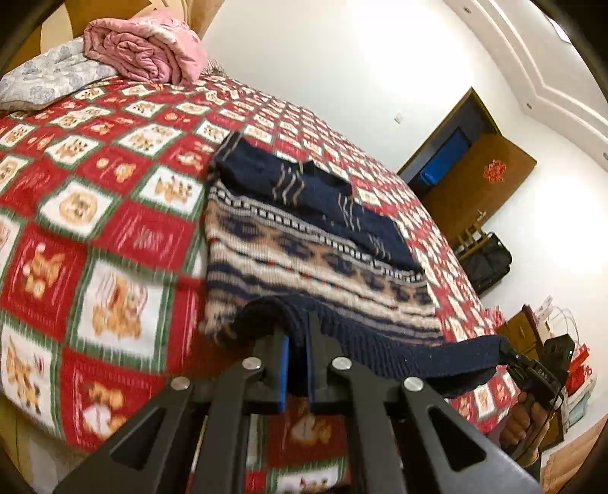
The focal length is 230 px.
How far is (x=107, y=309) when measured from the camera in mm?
141

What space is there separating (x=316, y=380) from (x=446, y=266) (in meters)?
0.902

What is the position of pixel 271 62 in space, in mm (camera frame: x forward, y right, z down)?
(1456, -223, -1690)

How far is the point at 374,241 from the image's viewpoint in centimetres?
47.1

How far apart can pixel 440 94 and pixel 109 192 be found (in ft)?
9.423

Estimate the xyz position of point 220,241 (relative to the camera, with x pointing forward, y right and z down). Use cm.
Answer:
(22.7, -7.8, -1.8)

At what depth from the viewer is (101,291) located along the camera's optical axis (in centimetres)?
14.4

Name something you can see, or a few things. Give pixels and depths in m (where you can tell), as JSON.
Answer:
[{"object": "dark bag", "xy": [486, 262], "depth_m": 1.800}, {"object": "grey pillow", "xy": [49, 80]}, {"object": "brown door", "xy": [475, 179], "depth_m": 2.159}, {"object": "folded pink blanket", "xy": [144, 49]}]

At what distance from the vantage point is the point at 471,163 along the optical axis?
88.76 inches

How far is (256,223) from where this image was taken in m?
0.292

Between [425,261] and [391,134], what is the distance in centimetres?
209.4

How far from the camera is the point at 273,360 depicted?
0.082 metres

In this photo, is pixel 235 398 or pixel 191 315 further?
pixel 191 315

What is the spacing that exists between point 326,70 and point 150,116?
1932 millimetres

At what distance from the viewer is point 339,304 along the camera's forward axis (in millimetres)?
281

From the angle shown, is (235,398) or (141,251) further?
(141,251)

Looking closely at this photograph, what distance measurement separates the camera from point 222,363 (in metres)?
0.173

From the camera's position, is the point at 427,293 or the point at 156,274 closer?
the point at 156,274
